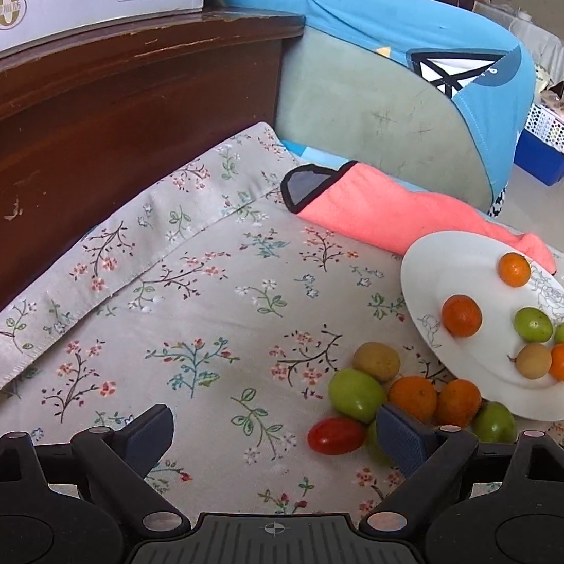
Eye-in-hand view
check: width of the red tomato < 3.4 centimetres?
Yes
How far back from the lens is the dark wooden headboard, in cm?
About 18.1 centimetres
